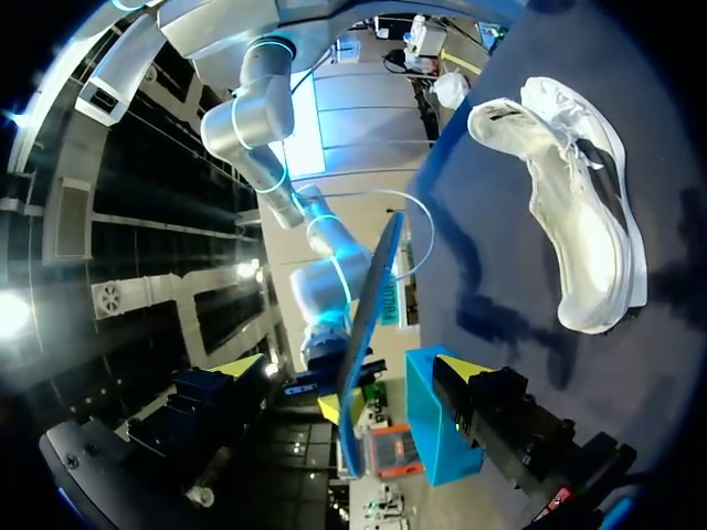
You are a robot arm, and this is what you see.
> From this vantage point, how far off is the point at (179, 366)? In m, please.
3.536
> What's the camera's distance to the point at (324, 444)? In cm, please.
534.2
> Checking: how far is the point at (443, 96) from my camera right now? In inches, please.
52.5
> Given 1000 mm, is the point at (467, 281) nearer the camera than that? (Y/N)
Y
